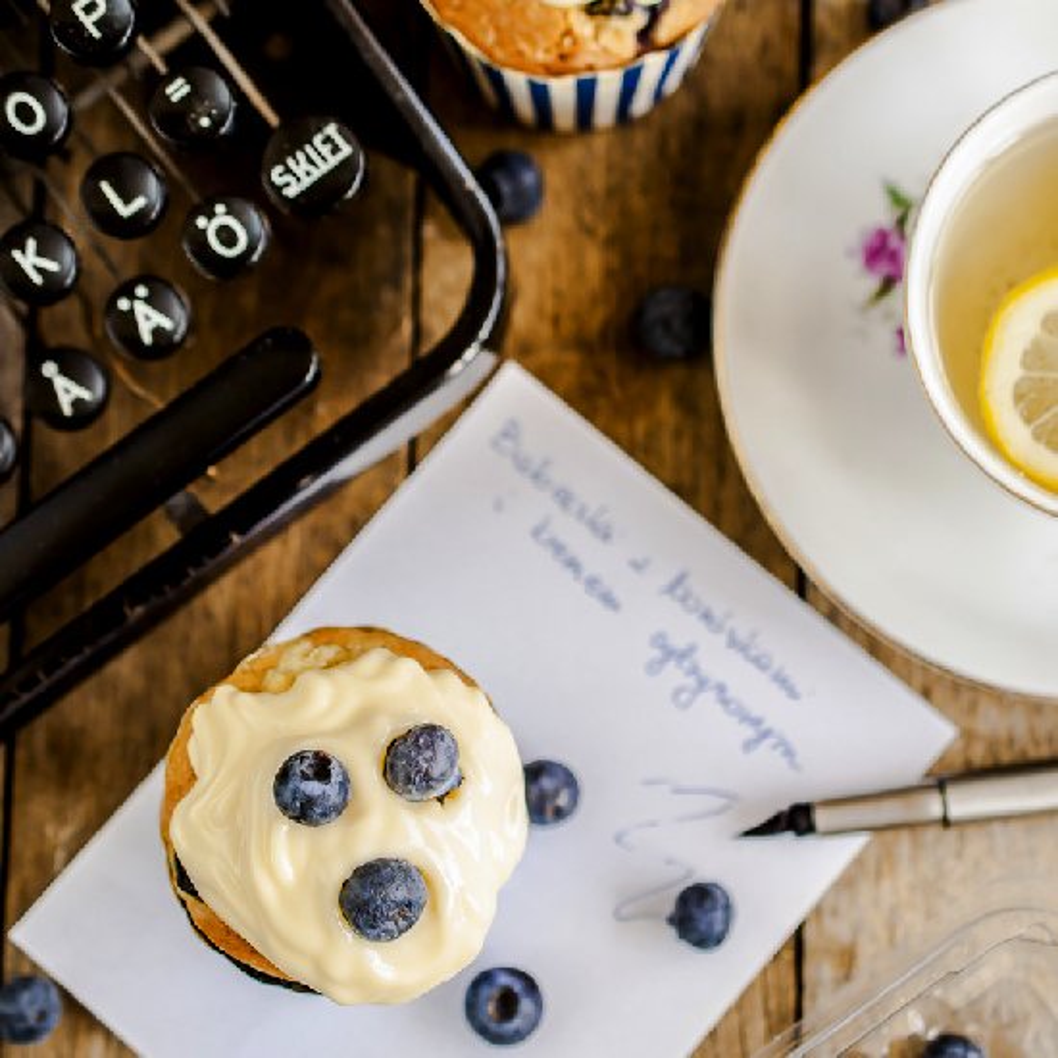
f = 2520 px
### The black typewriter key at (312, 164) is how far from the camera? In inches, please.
18.0 in.

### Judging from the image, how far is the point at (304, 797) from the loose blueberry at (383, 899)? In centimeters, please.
2.2 cm.

